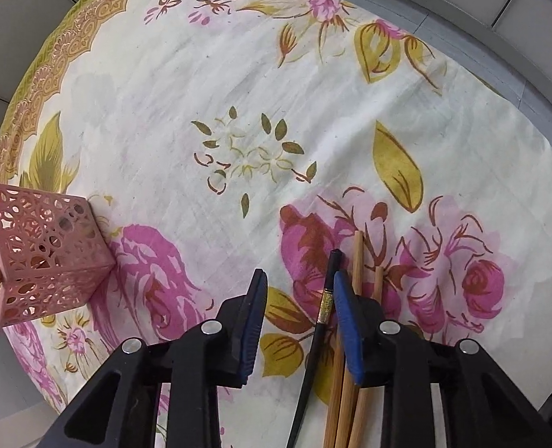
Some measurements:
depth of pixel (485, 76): 38.6 centimeters
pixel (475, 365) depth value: 5.1 centimeters
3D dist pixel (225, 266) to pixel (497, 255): 16.6 centimeters
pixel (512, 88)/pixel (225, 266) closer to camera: pixel (225, 266)
